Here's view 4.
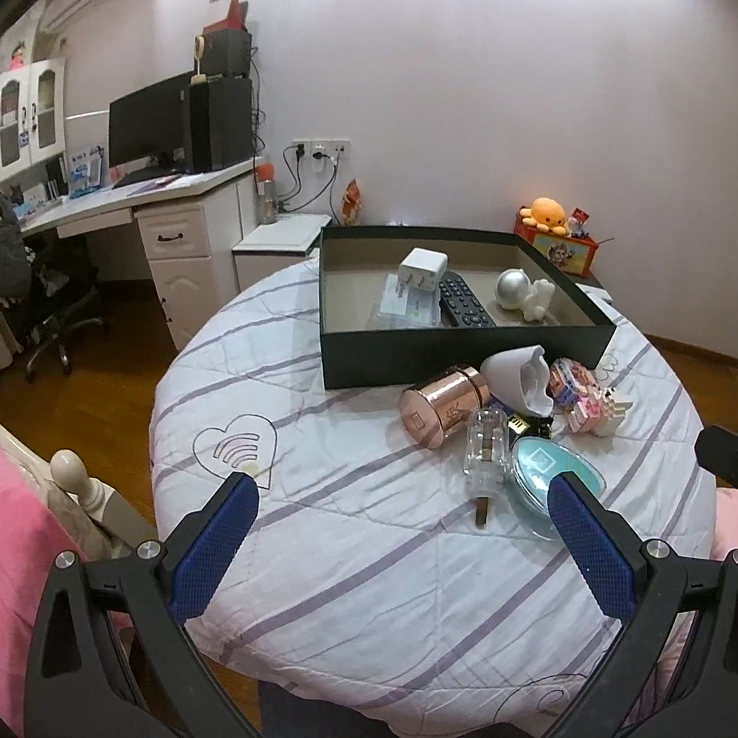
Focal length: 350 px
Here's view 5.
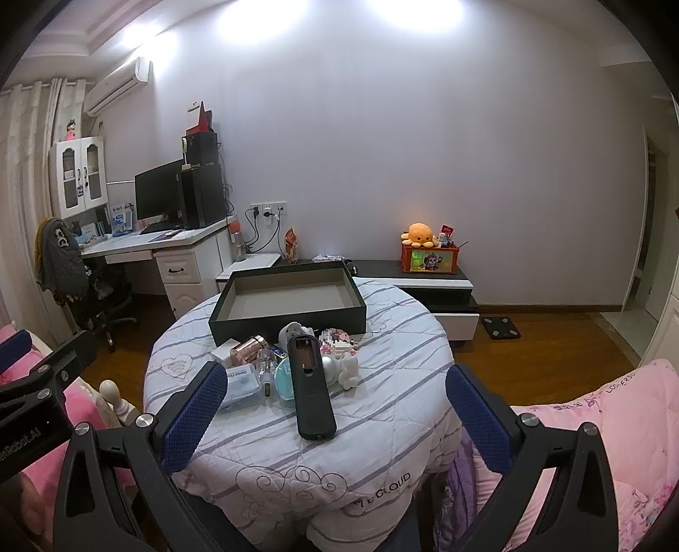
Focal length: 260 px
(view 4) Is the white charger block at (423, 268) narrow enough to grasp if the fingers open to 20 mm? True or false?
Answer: false
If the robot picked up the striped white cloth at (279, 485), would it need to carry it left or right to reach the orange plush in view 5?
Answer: right
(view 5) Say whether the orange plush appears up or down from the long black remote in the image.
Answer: up
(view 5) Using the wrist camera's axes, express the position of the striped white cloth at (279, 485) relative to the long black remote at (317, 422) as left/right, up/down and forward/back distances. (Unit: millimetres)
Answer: 41 left, 64 down, 49 back
